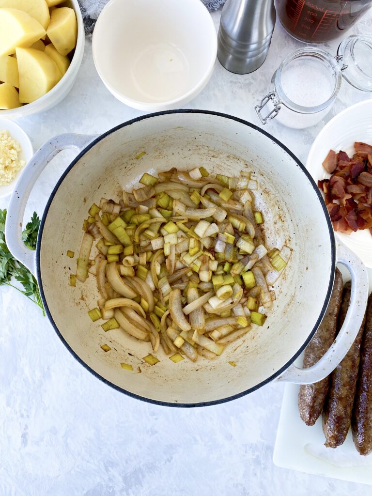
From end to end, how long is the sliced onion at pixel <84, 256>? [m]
0.045 meters
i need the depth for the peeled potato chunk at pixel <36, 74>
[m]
0.527 meters
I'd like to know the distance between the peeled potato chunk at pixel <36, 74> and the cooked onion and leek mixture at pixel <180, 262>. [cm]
21.5 centimeters
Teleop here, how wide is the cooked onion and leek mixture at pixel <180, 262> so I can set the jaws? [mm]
206 millimeters
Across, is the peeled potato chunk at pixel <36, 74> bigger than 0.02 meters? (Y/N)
Y
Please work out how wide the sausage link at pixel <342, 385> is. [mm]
24 millimeters
